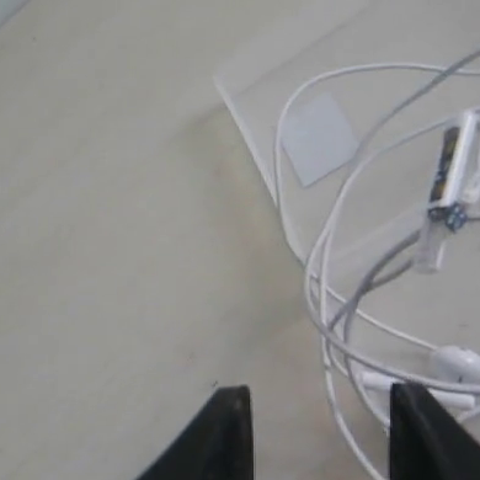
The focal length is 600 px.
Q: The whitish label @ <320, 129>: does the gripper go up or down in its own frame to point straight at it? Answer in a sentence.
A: In the tool frame, pointing straight at the whitish label @ <320, 129> requires the gripper to move up.
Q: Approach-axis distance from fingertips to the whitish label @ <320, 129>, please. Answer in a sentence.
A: Depth-wise, along the approach, the whitish label @ <320, 129> lies in front of the fingers by 0.131 meters.
